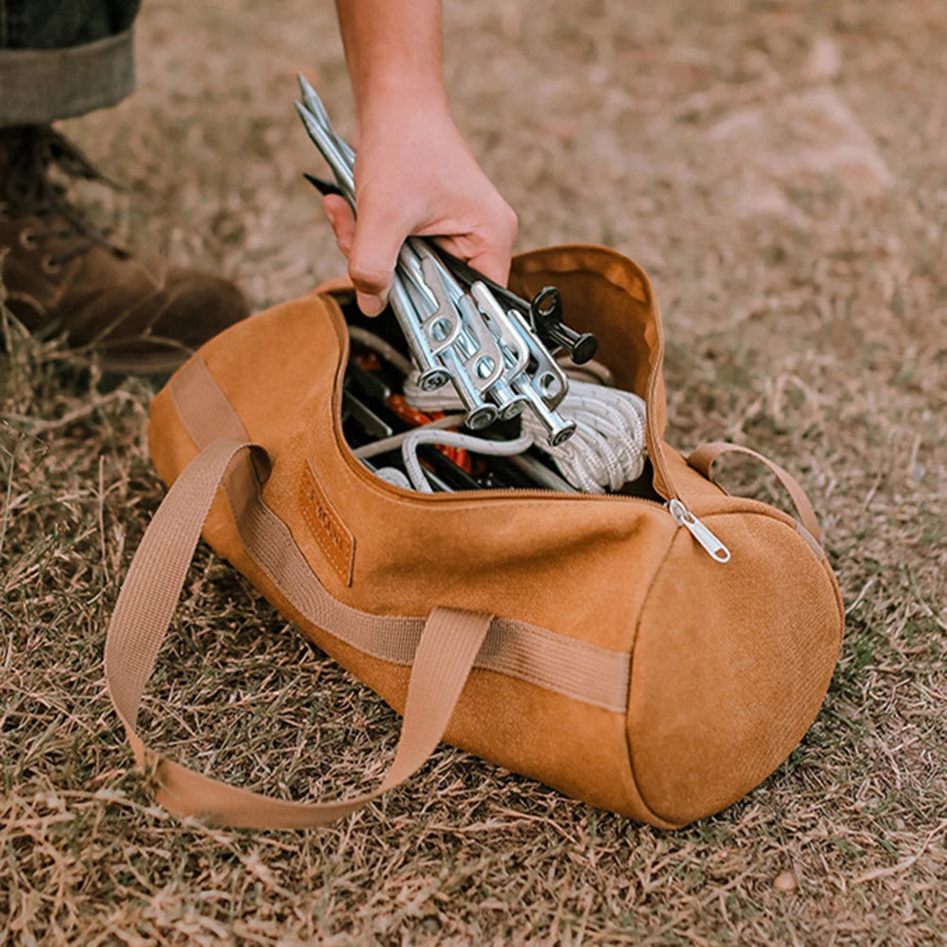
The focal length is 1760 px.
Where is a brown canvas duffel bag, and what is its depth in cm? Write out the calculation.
Position in the image: (492, 599)
Edges: (162, 474), (827, 673)
Size in the image = sqrt((827 - 162)**2 + (673 - 474)**2) = 694 px
Actual size ~ 39.0 cm
Distance = focal length * actual size / size in the image = 1760 * 39.0 / 694 = 98.9 cm
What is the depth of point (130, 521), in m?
1.221
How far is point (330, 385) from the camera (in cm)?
108.9
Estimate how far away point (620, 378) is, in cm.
119.6
